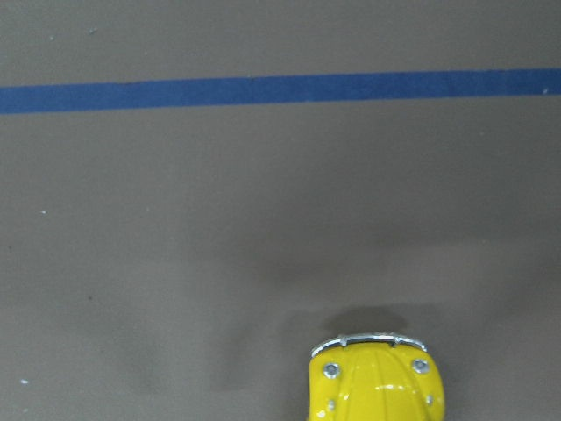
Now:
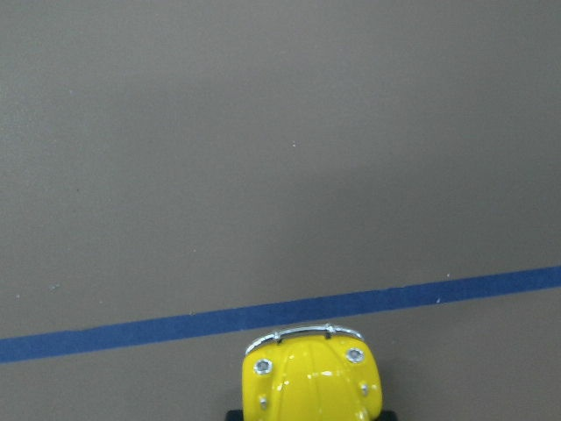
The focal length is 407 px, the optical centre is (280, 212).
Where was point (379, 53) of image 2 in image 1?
out of view
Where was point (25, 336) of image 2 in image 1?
[62, 86]
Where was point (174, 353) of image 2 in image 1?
[229, 121]
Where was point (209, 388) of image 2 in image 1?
[266, 164]
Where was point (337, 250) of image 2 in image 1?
[431, 19]
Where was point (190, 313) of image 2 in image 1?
[248, 78]
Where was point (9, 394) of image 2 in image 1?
[48, 148]
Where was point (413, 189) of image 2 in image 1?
out of view
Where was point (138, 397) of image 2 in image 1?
[187, 165]
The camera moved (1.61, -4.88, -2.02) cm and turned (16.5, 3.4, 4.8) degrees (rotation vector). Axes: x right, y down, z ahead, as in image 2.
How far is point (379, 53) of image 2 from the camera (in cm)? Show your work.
Match in image 1: out of view, so can't triangulate
Depth ≈ 22.2 cm
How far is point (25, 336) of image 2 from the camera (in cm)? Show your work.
Match in image 1: (62, 86)
Lens distortion: small
With the camera's turn undone = (62, 86) rotated by (-16.5, -3.4, -4.8) degrees = (34, 224)
Shift in y = 224 - 336 = -112 px
Pixels from centre = 224 - 212 = 12 px
Depth = (focal length × move down - pixels from centre × move ahead) / shift = (407 × (-4.88) - 12 × (-2.02)) / (-112) = (-1986.16 - (-24.24)) / (-112) = -1961.92 / (-112) = 17.5 cm
